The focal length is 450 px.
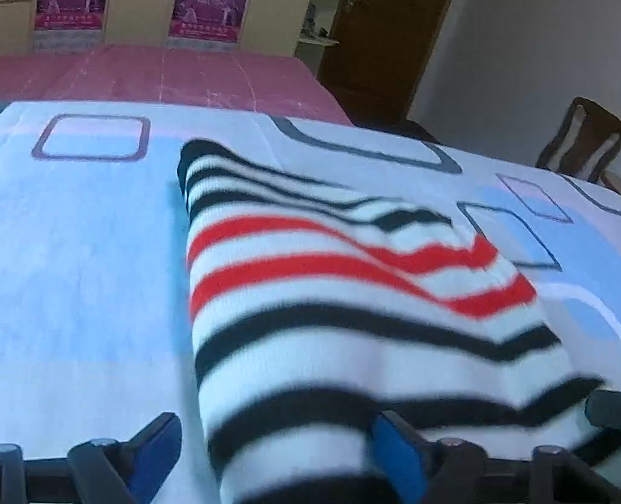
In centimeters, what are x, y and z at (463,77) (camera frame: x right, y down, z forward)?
(113.8, -132.3, 305.1)

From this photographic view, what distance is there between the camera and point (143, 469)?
0.331 ft

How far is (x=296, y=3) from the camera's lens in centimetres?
232.6

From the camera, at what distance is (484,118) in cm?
284.5

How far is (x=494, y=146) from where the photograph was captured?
2762 millimetres

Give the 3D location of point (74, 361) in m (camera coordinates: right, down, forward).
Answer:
(-0.110, 0.048, 0.185)

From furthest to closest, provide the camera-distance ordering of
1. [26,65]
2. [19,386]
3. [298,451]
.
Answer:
[26,65] > [19,386] > [298,451]

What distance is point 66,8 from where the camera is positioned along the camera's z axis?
186.9cm

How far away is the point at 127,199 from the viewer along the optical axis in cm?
30.9

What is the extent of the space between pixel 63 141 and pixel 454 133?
10.350ft

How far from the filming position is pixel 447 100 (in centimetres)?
321.6

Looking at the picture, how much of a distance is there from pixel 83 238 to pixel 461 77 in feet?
10.995

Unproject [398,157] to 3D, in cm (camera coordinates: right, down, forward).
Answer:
(10.7, -11.7, 53.5)

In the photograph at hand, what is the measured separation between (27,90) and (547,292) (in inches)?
58.12

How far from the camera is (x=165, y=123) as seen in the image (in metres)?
0.440

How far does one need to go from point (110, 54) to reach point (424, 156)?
1.432 meters

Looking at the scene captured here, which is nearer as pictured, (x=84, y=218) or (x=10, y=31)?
(x=84, y=218)

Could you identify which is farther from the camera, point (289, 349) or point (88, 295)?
point (88, 295)

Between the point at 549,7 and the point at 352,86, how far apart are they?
1.566m

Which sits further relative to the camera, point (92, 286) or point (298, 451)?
point (92, 286)

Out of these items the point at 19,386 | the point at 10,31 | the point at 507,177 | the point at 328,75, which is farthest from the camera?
the point at 328,75

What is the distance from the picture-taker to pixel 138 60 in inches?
57.86

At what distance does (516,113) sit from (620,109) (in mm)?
788
